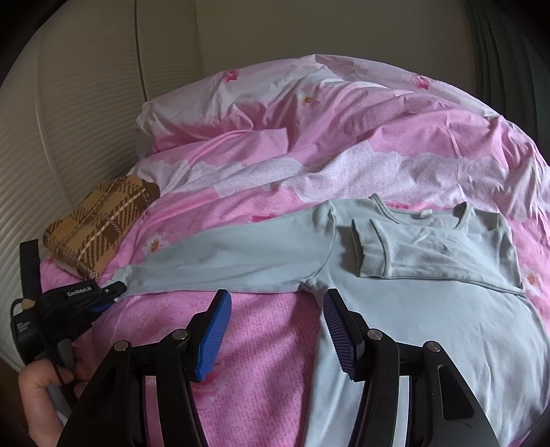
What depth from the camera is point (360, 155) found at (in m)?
0.34

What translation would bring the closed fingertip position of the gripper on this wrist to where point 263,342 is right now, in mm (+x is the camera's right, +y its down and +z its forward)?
(-13, 49, 27)

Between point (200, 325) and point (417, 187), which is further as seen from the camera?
point (417, 187)

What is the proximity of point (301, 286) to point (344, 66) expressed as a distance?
2.060 feet

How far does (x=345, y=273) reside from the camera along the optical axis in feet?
0.64

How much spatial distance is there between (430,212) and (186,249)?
1.101 feet

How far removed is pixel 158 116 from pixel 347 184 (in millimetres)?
597

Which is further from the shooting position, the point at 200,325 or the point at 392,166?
the point at 392,166

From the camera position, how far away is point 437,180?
29.7 centimetres

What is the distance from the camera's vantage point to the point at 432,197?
0.28 m

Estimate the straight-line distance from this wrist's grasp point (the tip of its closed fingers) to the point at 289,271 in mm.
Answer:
77

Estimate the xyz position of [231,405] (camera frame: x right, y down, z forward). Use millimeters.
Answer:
(-35, 124, 116)

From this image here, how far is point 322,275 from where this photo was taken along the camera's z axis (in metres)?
0.20

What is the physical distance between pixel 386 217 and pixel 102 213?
0.46 m

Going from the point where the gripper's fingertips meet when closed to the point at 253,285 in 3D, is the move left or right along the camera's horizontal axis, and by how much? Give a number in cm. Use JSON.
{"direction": "left", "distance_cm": 2.5}

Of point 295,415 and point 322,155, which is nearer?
point 295,415

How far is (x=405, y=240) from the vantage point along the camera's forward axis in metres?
0.21

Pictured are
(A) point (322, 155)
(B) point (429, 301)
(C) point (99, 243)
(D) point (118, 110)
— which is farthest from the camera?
(D) point (118, 110)

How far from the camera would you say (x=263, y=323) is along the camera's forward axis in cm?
17.1

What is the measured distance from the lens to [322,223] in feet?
0.84

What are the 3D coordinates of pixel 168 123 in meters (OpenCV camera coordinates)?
(-0.334, -0.342, 0.514)

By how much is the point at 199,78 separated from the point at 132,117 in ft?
3.46

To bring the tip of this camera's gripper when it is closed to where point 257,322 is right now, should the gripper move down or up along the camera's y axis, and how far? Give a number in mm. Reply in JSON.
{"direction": "down", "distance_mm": 37}

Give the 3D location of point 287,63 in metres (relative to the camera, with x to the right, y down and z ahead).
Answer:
(0.027, -0.512, 0.471)

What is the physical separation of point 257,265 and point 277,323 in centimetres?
6.5

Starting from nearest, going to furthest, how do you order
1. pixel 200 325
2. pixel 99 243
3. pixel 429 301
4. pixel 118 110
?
pixel 200 325 → pixel 429 301 → pixel 99 243 → pixel 118 110

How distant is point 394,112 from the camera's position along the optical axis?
0.35m
